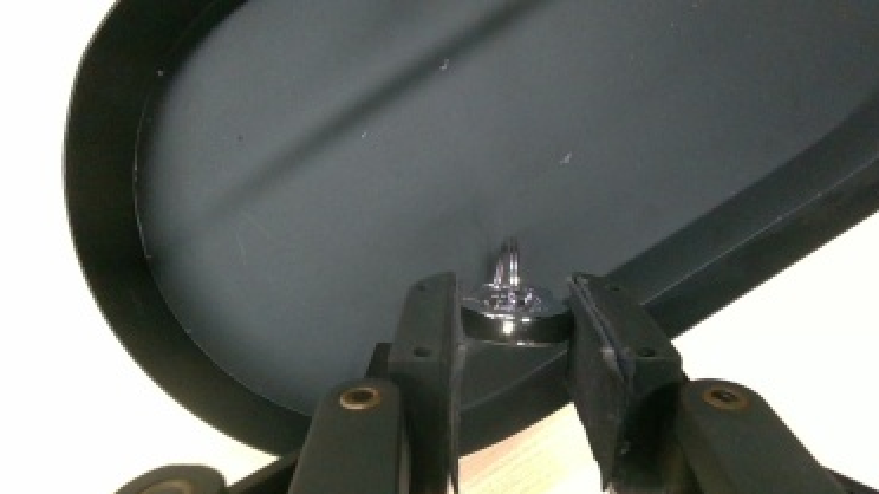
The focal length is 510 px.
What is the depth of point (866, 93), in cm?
17.4
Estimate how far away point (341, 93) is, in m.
0.157
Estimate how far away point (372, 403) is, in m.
0.070
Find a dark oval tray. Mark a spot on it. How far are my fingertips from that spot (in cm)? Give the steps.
Where the fingertips would meet: pixel (509, 317), depth ≈ 11.4 cm
Dark oval tray: pixel (317, 147), depth ≈ 15.9 cm
Forward = object depth - fingertip depth = 15.9 - 11.4 = 4.5 cm
Right of the fingertips ≈ -5.5 cm
Down from the fingertips ≈ -5.0 cm
Total distance = √(forward² + right² + down²) = √(4.5² + (-5.5)² + (-5.0)²) = 8.7 cm
